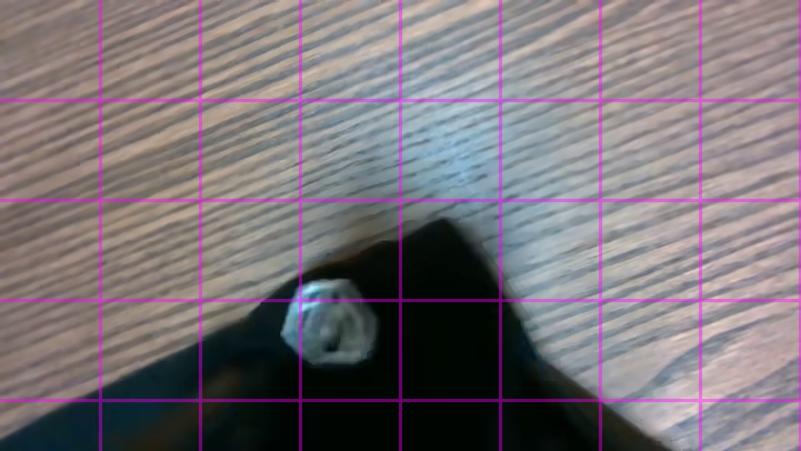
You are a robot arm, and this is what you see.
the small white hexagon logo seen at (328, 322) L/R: left
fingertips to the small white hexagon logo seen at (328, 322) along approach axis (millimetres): 7
